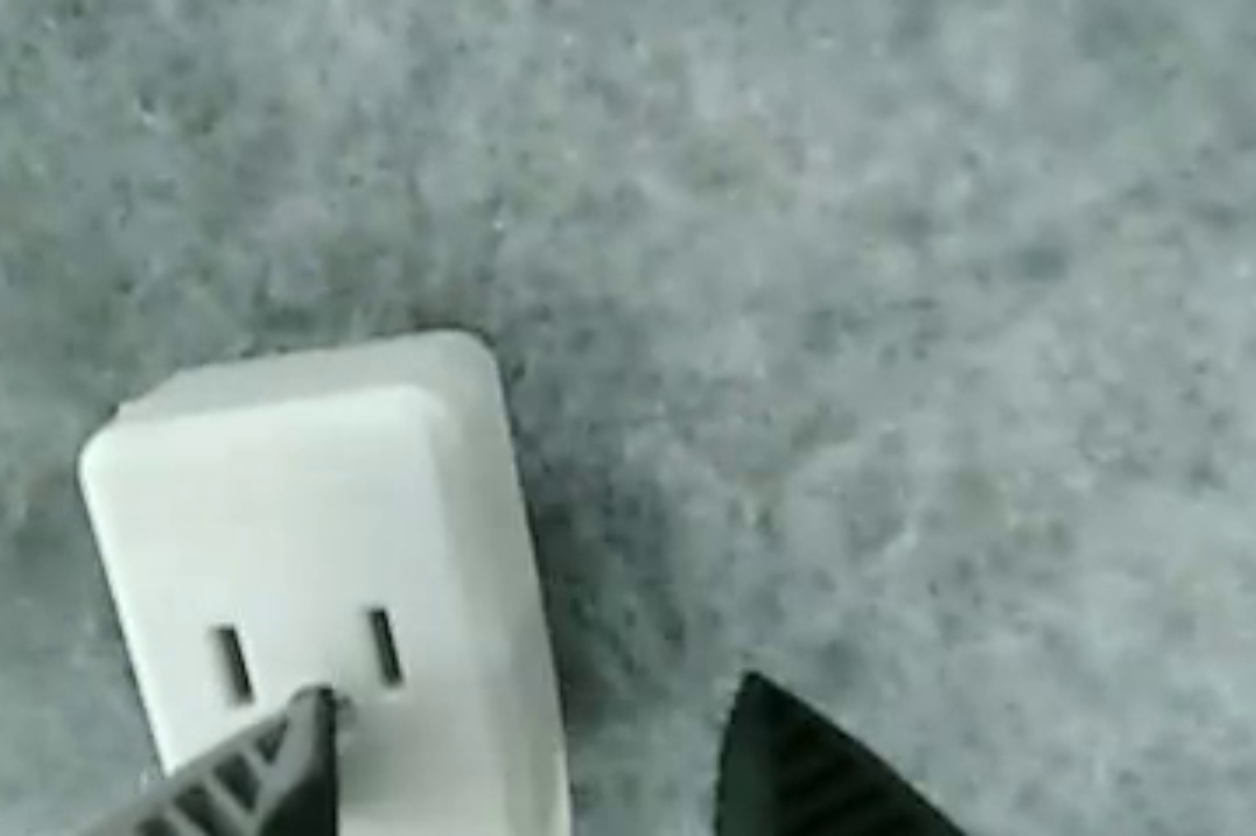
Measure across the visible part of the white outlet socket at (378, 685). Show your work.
Physical size ≈ 3.7 cm
Edge pixels: (152, 729), (551, 653)
Size in pixels = √((551 − 152)² + (729 − 653)²) = 406 px
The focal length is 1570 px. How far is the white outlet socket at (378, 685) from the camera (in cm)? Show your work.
Distance = focal length × physical size / size in pixels = 1570 × 3.7 / 406 = 14.3 cm
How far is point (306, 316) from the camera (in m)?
0.139
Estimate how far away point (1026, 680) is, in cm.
14.1
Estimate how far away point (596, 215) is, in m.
0.131
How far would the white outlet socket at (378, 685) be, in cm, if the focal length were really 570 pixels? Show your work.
Distance = focal length × physical size / size in pixels = 570 × 3.7 / 406 = 5.2 cm
